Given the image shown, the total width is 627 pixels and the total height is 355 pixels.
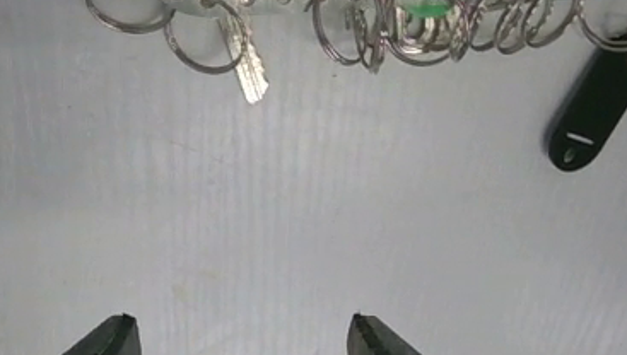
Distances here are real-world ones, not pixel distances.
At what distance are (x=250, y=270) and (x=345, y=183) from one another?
4.4 centimetres

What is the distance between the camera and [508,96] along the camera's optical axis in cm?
24.8

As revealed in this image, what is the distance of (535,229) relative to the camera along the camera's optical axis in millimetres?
277

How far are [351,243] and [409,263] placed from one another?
2.5 cm

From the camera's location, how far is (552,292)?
0.294 metres

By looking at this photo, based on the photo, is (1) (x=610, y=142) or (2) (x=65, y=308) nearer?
(2) (x=65, y=308)

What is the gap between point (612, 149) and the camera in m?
0.269

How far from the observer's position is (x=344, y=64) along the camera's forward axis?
0.746ft

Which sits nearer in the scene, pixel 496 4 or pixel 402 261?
pixel 496 4

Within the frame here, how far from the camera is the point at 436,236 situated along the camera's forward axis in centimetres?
26.7

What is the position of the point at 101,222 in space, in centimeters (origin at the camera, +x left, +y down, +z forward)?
(6.7, 1.4, 23.0)

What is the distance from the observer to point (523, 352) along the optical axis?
306 mm

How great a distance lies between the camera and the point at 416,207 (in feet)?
0.848

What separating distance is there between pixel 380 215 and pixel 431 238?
0.023 meters

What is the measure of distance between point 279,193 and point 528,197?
9.2 cm

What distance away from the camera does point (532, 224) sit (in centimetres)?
27.5

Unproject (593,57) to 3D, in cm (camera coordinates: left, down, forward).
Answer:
(-9.0, -3.8, 25.0)

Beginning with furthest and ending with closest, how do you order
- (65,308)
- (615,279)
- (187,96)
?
(615,279), (65,308), (187,96)

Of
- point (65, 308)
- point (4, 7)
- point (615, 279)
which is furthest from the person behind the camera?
point (615, 279)

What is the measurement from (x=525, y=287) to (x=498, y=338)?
25mm

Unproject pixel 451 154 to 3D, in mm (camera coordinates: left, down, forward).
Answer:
(-45, -7, 252)

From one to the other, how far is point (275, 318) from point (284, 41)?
10.1cm
